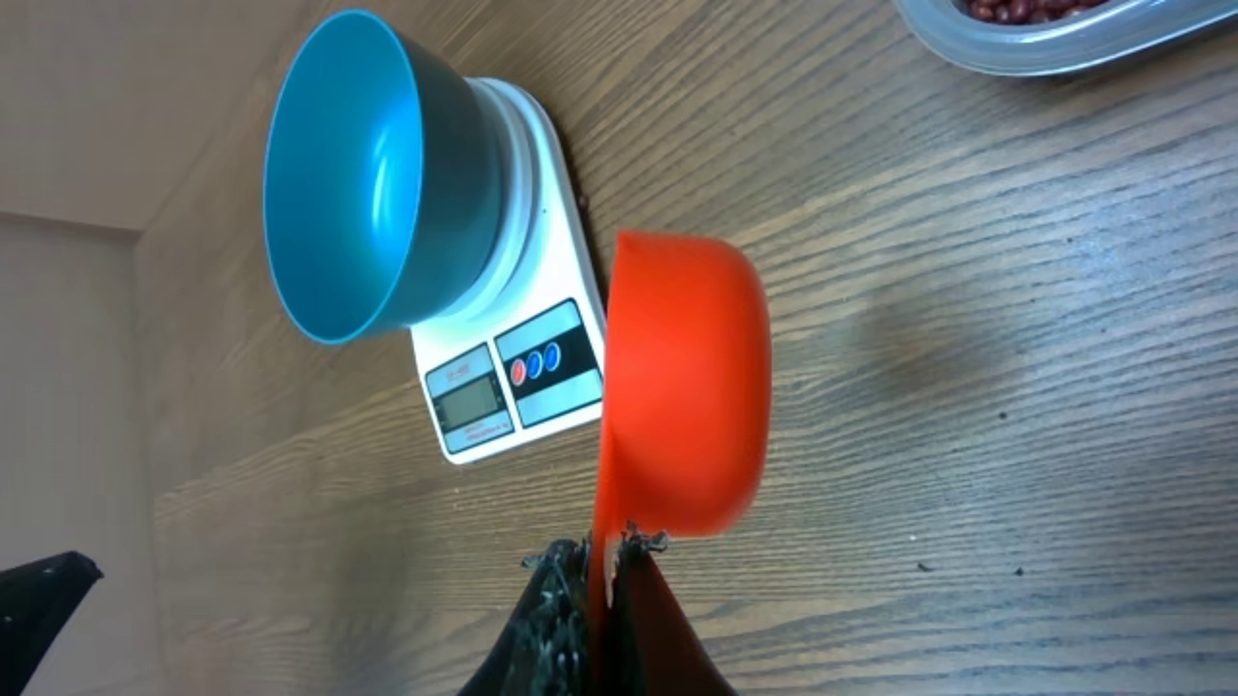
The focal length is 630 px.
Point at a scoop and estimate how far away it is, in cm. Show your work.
Position in the image: (685, 393)
Endpoints: (602, 434), (764, 446)
Size in pixels = sqrt((764 - 602)**2 + (446 - 434)**2) = 162 px
True size ~ 2.8 cm
Depth = focal length * true size / size in pixels = 630 * 2.8 / 162 = 10.9 cm
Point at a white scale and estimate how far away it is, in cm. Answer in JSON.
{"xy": [509, 348], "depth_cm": 35.5}
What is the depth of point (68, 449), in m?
0.802
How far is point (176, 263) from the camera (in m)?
0.786
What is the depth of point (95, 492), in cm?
81.3
